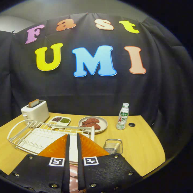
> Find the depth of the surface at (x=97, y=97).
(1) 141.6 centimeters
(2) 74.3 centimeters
2
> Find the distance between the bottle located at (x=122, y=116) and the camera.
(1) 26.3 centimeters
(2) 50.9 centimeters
2
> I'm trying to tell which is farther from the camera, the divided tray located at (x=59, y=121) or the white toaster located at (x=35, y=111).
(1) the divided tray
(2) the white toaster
1
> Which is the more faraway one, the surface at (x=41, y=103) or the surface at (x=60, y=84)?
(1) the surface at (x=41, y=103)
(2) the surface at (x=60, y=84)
2
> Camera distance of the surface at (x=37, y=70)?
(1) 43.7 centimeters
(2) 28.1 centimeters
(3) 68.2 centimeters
3
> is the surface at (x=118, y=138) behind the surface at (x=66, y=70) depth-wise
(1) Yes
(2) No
2
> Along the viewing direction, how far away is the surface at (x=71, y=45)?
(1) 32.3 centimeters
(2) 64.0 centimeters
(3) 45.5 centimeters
2
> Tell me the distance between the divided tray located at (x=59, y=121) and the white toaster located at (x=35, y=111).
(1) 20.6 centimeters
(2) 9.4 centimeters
1
